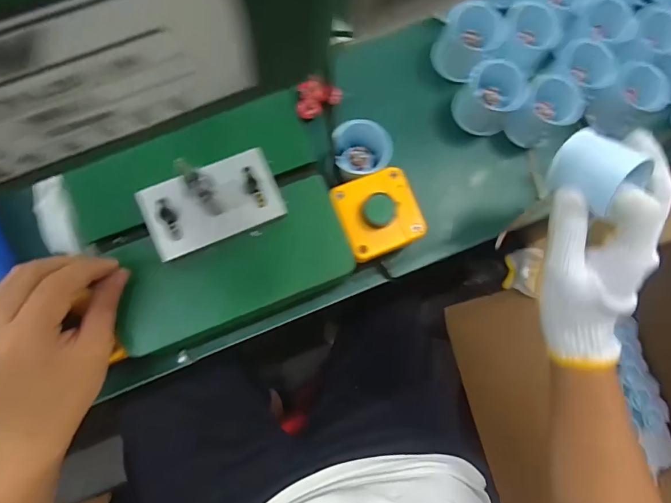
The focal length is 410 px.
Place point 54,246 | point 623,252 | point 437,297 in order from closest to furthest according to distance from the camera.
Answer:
point 623,252, point 54,246, point 437,297

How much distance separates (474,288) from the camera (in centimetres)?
113.5

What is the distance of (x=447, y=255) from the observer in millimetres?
416

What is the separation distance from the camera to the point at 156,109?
0.286ft

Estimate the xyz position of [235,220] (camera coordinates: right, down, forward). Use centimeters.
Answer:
(-7.9, -2.4, 33.2)

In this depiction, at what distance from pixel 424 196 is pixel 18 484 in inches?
15.83

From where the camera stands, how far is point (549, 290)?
12.71 inches

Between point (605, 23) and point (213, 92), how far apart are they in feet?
1.611

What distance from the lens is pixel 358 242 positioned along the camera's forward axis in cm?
34.8

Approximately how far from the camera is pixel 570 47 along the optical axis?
0.414m

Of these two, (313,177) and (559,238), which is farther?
(313,177)

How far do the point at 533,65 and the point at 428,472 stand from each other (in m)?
0.461

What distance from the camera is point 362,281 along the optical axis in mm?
399

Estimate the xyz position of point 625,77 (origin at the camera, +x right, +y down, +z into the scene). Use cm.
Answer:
(28.6, -17.1, 40.3)

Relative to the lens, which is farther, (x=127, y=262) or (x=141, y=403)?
(x=141, y=403)

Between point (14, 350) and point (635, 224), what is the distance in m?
0.412

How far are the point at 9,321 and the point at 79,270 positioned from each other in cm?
4.7

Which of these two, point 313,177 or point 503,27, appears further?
point 503,27

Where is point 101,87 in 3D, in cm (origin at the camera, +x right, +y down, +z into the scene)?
(-4.0, -2.8, 7.4)

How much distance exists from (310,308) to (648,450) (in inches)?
45.52

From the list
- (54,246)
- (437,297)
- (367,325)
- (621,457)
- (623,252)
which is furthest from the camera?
(437,297)

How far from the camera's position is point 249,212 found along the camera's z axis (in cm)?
33.4

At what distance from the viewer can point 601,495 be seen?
347 mm
